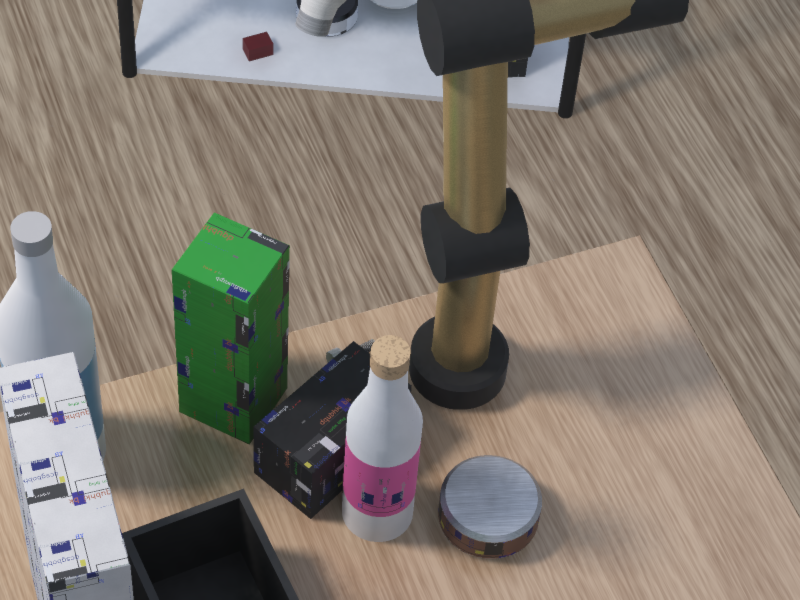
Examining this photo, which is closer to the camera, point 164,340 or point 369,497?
point 369,497

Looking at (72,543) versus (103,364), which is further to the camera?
(103,364)

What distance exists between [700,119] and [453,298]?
1.223 m

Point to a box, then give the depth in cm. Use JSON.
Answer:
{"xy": [231, 326], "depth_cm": 171.9}

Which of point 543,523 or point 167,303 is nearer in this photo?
point 543,523

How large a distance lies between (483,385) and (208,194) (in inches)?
40.15

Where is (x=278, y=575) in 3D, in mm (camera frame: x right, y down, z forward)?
(-94, 214, 1672)

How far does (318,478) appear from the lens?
1.763 meters

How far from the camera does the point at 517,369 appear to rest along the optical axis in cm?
190.7

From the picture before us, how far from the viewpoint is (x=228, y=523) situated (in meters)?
1.735

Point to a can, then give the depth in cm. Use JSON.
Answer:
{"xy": [489, 506], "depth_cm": 177.9}

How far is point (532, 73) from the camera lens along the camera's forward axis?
294.5 centimetres

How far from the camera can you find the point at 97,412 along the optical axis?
1.767 metres

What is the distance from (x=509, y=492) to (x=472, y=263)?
203 mm

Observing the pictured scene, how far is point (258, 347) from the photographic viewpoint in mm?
1754

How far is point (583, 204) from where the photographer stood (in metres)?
2.822

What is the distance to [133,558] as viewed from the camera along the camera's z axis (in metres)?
1.674

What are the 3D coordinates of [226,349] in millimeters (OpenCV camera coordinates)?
(-141, 40, 1748)

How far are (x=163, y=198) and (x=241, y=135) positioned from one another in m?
0.148
